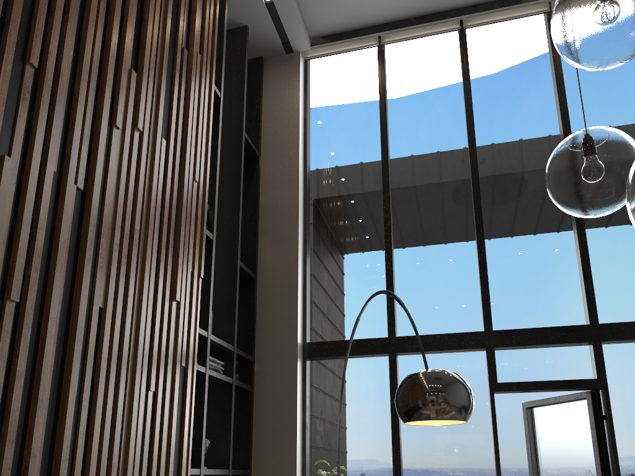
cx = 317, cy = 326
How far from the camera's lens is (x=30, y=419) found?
221 centimetres

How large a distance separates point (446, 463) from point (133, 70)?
3.79 metres

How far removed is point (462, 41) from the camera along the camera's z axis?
5.62 meters

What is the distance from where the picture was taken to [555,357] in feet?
15.4

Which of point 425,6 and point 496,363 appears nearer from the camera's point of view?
point 496,363

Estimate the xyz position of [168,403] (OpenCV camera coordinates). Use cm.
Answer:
(-89, 46, 324)

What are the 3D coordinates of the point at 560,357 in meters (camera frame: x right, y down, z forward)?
(2.10, 0.27, 4.69)

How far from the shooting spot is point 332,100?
5971mm

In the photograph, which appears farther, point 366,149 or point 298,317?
point 366,149

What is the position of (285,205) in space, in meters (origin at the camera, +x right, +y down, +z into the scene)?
(-0.32, -1.22, 5.47)

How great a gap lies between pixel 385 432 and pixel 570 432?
161cm

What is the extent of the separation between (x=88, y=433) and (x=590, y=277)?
4.15m

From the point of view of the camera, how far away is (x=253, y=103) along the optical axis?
5.85 meters

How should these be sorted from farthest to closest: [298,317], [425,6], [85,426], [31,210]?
[425,6] > [298,317] > [85,426] > [31,210]

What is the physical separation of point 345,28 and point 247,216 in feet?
7.78

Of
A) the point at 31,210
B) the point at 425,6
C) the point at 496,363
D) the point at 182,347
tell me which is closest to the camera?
the point at 31,210

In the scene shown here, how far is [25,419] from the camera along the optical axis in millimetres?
2194

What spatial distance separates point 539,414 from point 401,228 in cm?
221

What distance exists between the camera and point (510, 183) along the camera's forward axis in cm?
521

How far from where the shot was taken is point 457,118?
18.1ft

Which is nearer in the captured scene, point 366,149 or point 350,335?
point 350,335

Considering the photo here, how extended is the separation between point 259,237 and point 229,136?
1.01 meters

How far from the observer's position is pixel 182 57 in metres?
3.76
